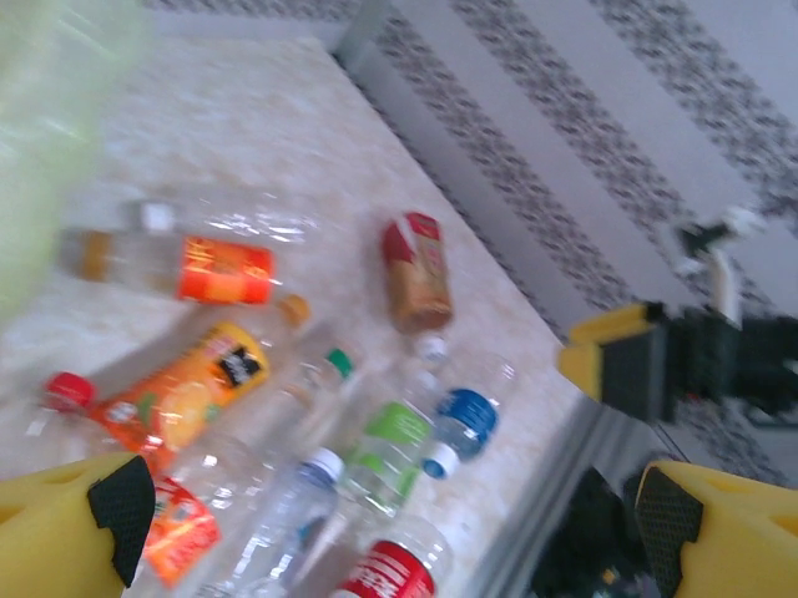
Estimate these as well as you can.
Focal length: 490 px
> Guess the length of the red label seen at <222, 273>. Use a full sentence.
The longest measurement of the red label seen at <222, 273> is around 72 millimeters.
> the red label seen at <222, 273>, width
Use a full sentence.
Side to side, the width of the red label seen at <222, 273> is about 51 millimeters.
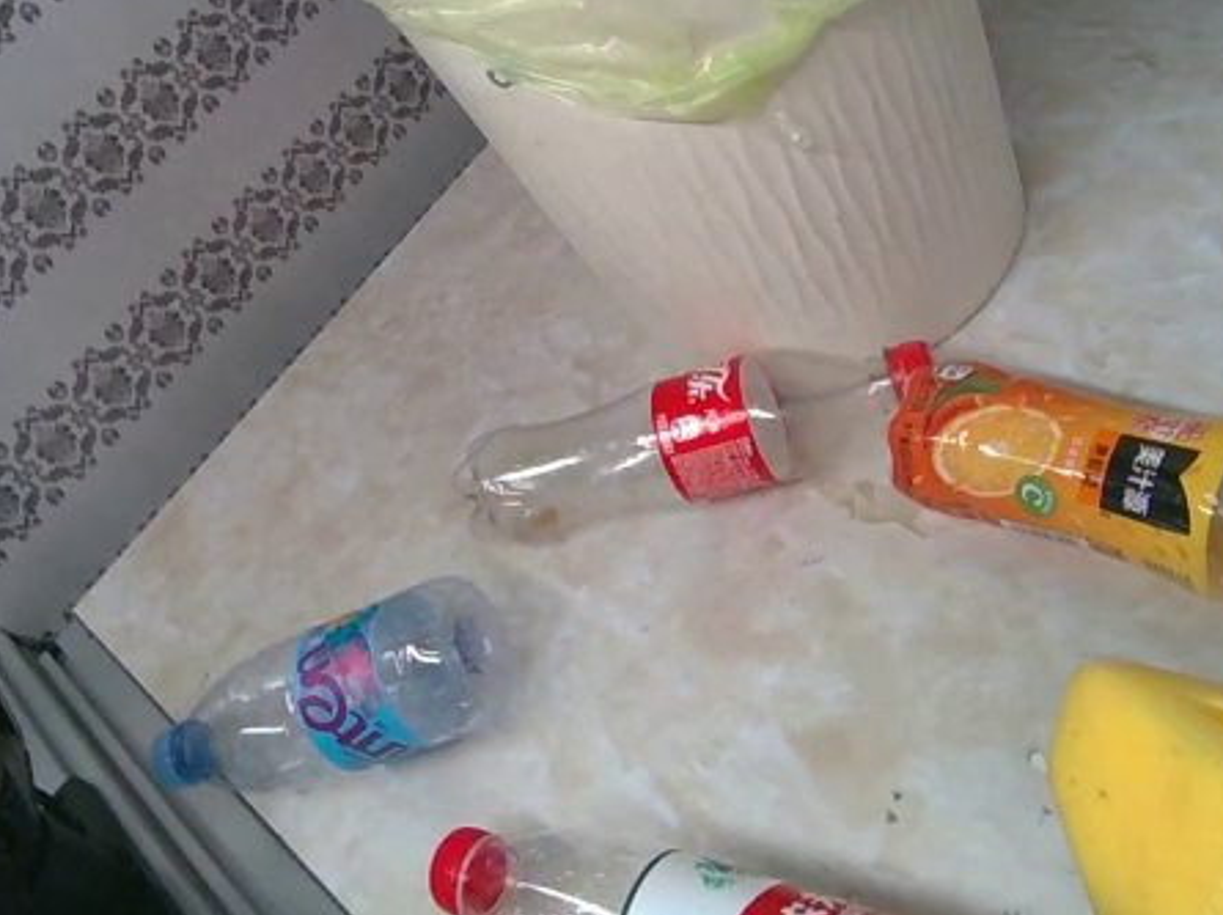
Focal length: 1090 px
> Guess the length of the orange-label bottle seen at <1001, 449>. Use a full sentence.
The longest measurement of the orange-label bottle seen at <1001, 449> is around 117 millimeters.
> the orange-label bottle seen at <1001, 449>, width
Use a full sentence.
Side to side, the width of the orange-label bottle seen at <1001, 449> is about 54 millimeters.
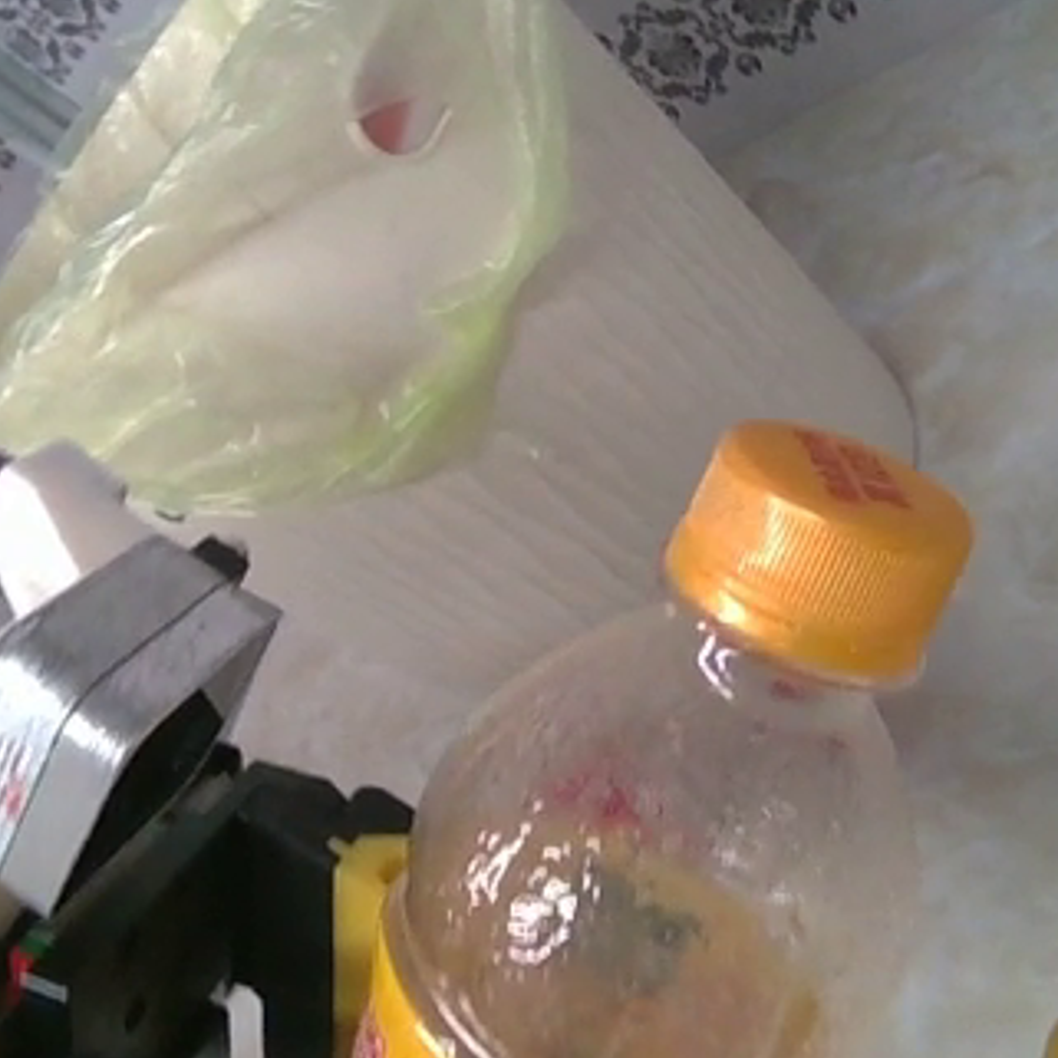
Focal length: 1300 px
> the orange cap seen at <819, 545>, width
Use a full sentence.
Side to side, the width of the orange cap seen at <819, 545> is about 28 millimeters.
